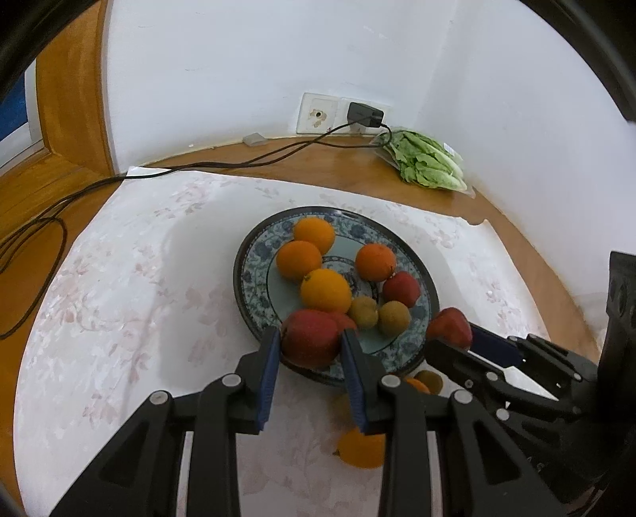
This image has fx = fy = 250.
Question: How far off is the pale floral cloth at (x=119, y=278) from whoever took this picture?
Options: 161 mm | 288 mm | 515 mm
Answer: 161 mm

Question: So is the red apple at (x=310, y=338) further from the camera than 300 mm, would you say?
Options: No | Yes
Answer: No

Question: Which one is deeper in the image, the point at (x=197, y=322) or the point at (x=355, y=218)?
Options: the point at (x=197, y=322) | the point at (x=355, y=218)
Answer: the point at (x=355, y=218)

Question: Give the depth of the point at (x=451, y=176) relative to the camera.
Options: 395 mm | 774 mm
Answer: 395 mm

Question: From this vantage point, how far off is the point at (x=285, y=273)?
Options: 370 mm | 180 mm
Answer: 180 mm

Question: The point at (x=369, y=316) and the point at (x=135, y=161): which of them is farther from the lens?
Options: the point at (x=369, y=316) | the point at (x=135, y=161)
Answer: the point at (x=135, y=161)

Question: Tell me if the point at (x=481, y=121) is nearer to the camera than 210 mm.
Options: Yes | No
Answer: No

